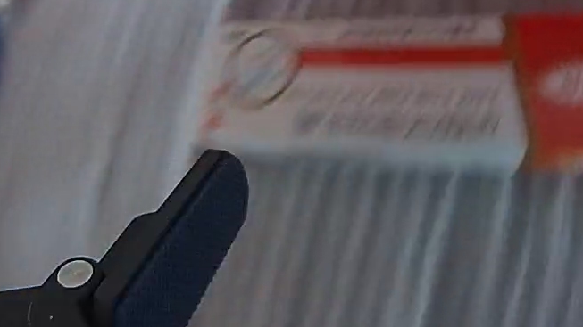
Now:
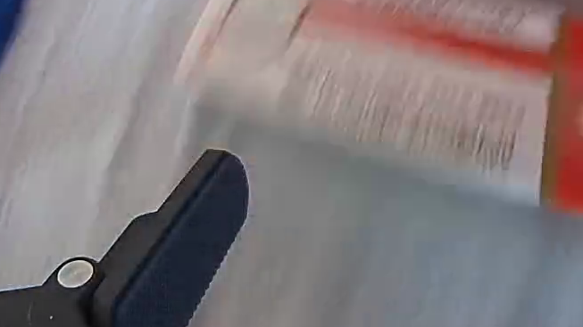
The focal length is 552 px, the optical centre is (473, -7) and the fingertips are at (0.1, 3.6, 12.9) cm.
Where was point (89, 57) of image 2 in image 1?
[68, 105]
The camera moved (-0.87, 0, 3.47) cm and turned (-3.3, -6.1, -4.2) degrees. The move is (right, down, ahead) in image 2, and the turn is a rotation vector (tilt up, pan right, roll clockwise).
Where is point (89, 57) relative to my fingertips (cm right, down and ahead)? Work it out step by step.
Same point in image 1: (68, 105)
Lens distortion: too large to triangulate
Estimated depth: about 17.6 cm
Right of the camera: about -15.0 cm
Down from the camera: about 2.5 cm
From the fingertips = (right, down, depth) - fingertips = (-15.0, 2.5, 17.6) - (0.1, 3.6, 12.9) = (-15.1, -1.1, 4.7) cm
Between the fingers? no
